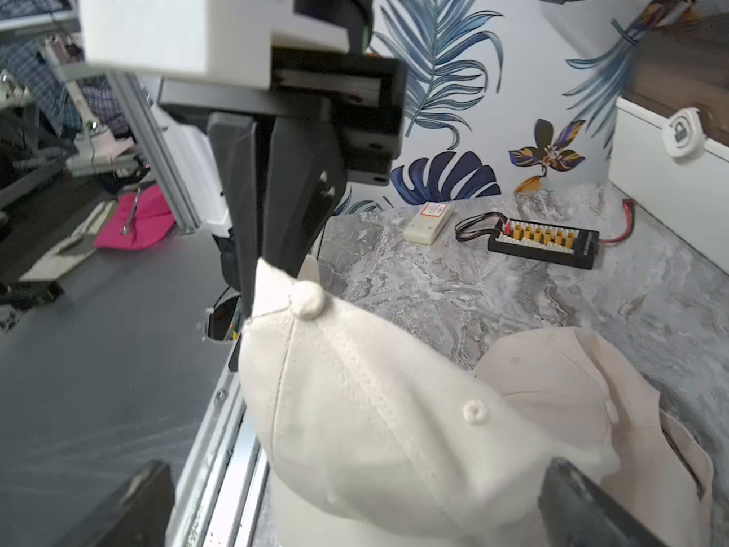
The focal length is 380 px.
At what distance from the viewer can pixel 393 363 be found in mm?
119

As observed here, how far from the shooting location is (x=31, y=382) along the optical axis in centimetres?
51.6

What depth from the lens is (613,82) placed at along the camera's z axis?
63.4cm

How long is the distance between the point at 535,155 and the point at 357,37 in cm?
65.1

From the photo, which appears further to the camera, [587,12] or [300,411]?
[587,12]

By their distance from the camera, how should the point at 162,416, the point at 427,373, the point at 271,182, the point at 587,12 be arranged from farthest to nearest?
the point at 587,12 > the point at 162,416 > the point at 271,182 > the point at 427,373

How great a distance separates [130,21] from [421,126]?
661mm

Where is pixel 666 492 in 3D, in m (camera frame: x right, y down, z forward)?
(0.216, 0.146, 0.277)

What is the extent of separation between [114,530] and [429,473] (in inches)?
2.97

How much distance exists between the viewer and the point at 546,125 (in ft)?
2.229

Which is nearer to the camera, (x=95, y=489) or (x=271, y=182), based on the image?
(x=271, y=182)

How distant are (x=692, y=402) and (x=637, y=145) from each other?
1.171 feet

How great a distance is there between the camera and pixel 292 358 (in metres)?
0.124

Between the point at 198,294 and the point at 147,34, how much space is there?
0.583 metres

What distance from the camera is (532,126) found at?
68.0 cm

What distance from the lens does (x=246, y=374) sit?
0.132m

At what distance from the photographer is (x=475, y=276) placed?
0.539 metres

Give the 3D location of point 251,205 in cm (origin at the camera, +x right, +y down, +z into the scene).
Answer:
(-4.6, -2.6, 15.3)

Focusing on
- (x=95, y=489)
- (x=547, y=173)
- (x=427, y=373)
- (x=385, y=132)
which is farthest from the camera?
(x=547, y=173)

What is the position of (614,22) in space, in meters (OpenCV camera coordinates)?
(0.387, -0.361, 0.582)

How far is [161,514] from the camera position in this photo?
0.091 metres

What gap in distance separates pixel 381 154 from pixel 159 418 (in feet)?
1.341
